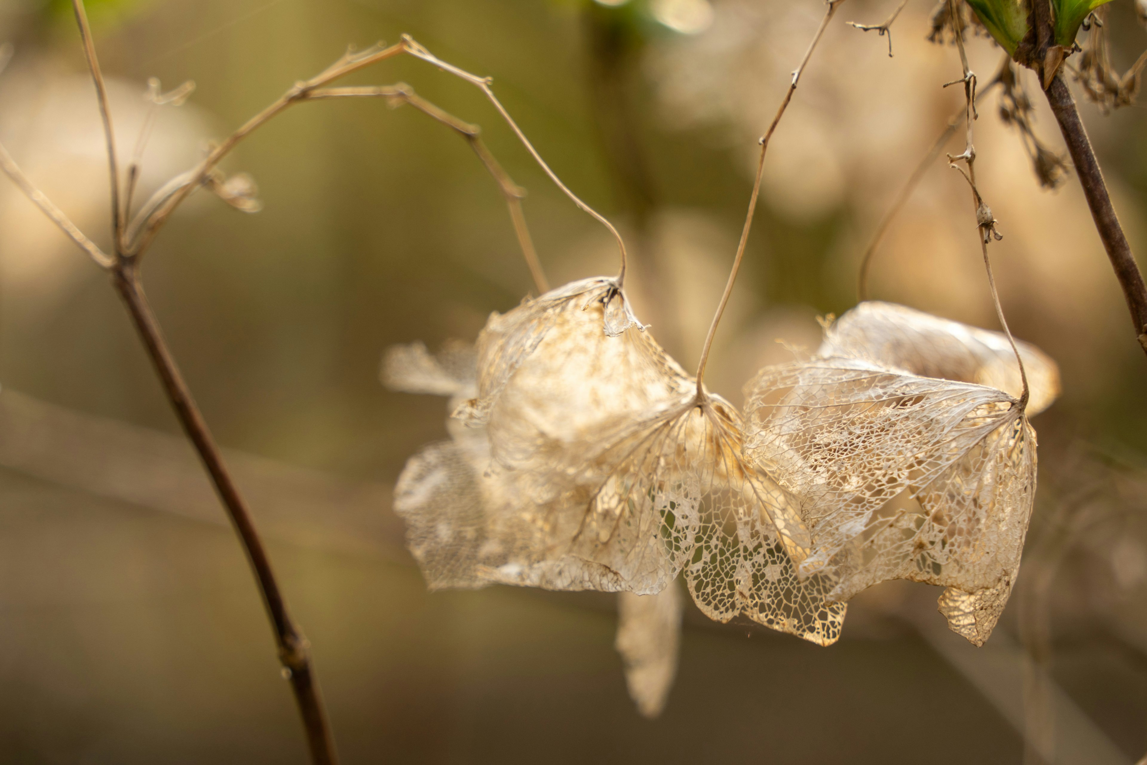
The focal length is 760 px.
Hey, how wide's the dried flower head near <907, 454>? (Unit: centimeters)
Answer:
About 2.8 cm
What's the distance to the drooping flower cluster from the camera position? (Unit: centimeters)
Answer:
About 7.0 cm
what is distance between the drooping flower cluster near <723, 471> and the dried flower head near <907, 454>
(Unit: centimeters)
Answer:
About 1.6 cm
How far back from the lens is the dried flower head near <907, 454>? (Unit: centimeters)
Answer:
About 6.2 cm
How long is it, the drooping flower cluster? (Unit: centimeters)
Answer:
About 5.8 cm
